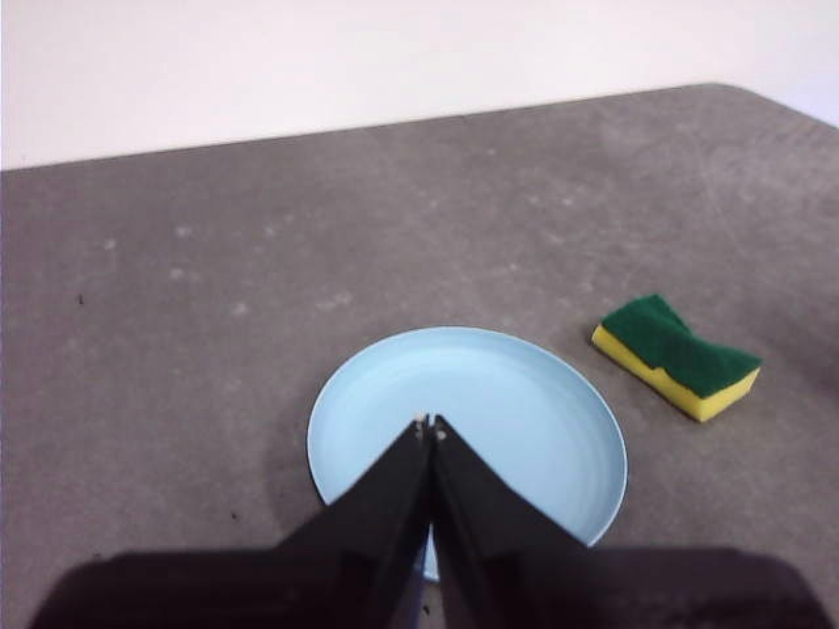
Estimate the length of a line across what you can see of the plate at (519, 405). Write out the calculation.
Physical span: about 20.0 cm
Edges: (316, 401), (624, 451)
Span in pixels = sqrt((624 - 316)^2 + (451 - 401)^2) = 312 px
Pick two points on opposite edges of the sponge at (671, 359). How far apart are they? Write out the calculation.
Physical span: about 5.0 cm
Edges: (654, 388), (690, 331)
Span in pixels = sqrt((690 - 654)^2 + (388 - 331)^2) = 67 px
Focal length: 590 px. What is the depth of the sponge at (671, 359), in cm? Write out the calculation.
Distance = focal length * physical span / span in pixels = 590 * 5.0 / 67 = 44.0 cm
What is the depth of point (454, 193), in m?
0.681
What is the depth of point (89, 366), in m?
0.439
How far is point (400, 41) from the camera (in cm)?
76.7
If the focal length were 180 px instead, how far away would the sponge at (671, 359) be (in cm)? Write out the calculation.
Distance = focal length * physical span / span in pixels = 180 * 5.0 / 67 = 13.4 cm
